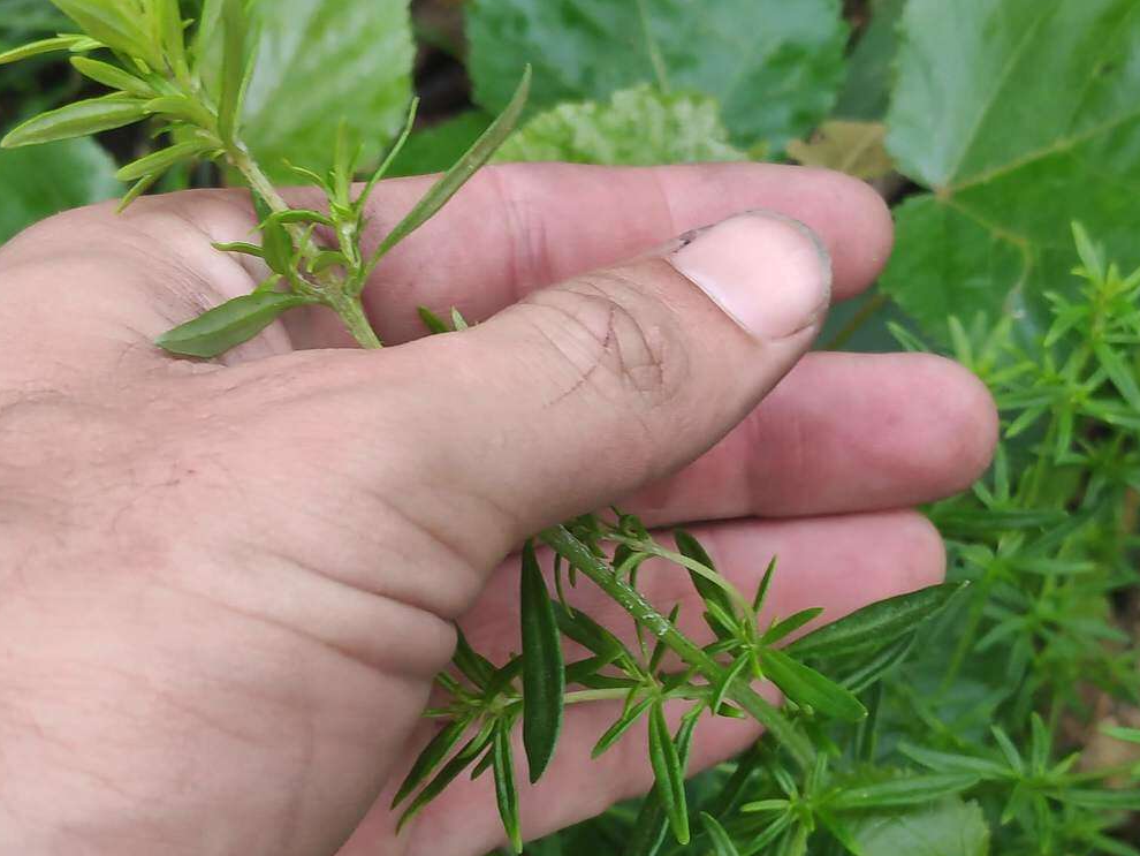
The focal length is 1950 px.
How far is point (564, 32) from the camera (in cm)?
42.4
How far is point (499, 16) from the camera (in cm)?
42.3
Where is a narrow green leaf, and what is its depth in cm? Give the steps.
Location: (540, 667)
Endpoints: (531, 542), (542, 775)
Apparent size = √((542 - 531)² + (775 - 542)²) = 233 px
True size ≈ 2.9 cm
Depth = focal length × true size / apparent size = 1950 × 2.9 / 233 = 24.3 cm
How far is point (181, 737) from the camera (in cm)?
23.7
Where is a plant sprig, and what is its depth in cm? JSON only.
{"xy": [556, 573], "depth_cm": 26.8}
